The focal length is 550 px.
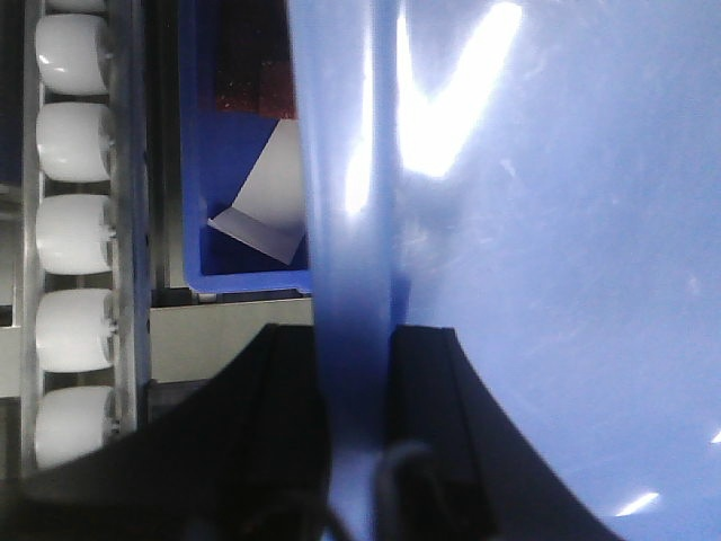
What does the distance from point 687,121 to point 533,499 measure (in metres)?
0.122

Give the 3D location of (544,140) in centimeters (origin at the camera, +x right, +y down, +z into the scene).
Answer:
(4.9, -2.6, 13.8)

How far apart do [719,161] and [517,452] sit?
113 millimetres

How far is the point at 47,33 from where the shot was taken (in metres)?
0.218

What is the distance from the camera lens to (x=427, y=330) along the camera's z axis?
105mm

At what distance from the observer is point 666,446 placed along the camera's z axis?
170 millimetres

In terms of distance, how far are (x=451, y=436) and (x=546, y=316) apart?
87mm

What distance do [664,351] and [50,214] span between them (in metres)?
0.216

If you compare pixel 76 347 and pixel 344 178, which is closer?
pixel 344 178

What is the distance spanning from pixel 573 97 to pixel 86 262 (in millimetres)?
184

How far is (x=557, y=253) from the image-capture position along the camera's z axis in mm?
149

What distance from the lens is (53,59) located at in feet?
0.716

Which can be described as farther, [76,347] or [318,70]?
[76,347]

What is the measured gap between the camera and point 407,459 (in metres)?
0.075

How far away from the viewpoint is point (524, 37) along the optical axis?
12.8 cm

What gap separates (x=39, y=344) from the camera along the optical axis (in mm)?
213

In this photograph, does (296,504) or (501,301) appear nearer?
(296,504)

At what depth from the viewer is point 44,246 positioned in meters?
0.214

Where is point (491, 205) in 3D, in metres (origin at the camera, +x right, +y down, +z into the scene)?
(0.036, -0.010, 0.139)

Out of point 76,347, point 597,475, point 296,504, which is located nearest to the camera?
point 296,504

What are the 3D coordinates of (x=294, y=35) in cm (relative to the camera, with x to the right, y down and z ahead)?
(-0.8, -3.1, 8.1)

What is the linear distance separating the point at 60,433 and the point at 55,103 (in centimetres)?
12.8

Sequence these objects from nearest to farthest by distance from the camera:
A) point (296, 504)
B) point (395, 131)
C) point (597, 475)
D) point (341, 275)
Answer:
point (296, 504), point (341, 275), point (395, 131), point (597, 475)
